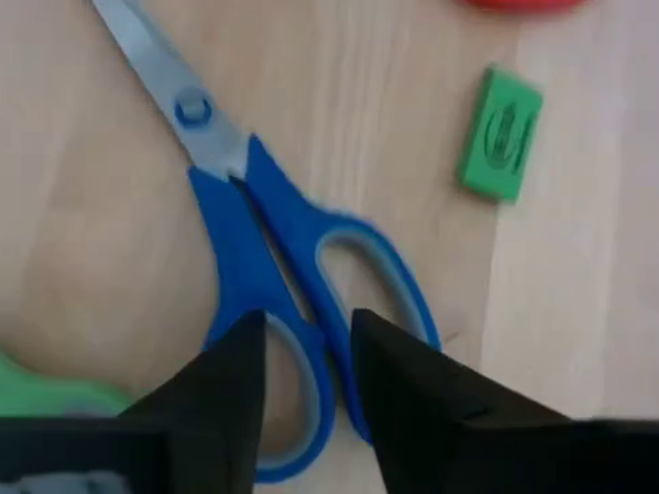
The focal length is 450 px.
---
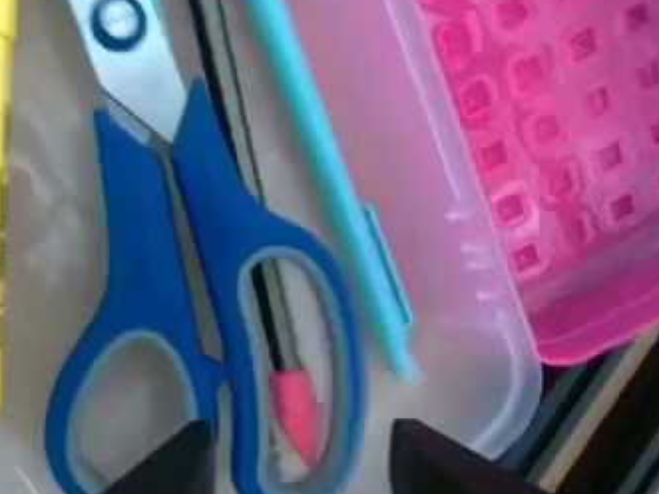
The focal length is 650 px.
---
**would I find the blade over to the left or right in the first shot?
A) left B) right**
A)

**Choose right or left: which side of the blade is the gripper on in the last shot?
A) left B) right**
B)

